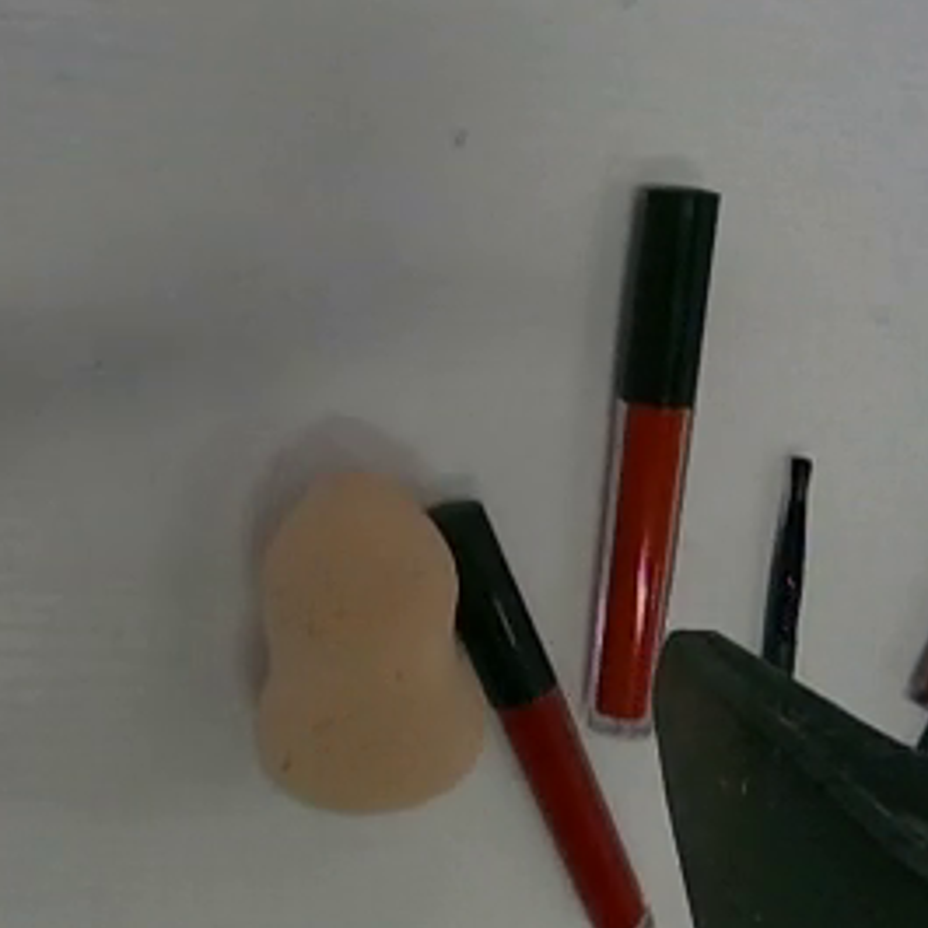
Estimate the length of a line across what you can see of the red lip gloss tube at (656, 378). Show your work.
Real size ≈ 10.3 cm
Opposite edges: (611, 728), (681, 190)
Size in pixels = √((681 − 611)² + (728 − 190)²) = 543 px
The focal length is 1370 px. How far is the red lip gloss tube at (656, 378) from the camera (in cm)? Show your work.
Distance from the camera = focal length × real size ÷ size in pixels = 1370 × 10.3 ÷ 543 = 26.0 cm
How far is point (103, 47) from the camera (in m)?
0.207
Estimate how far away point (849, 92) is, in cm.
25.3
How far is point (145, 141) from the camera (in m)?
0.213
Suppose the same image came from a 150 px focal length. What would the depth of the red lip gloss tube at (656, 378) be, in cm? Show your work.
Distance from the camera = focal length × real size ÷ size in pixels = 150 × 10.3 ÷ 543 = 2.8 cm
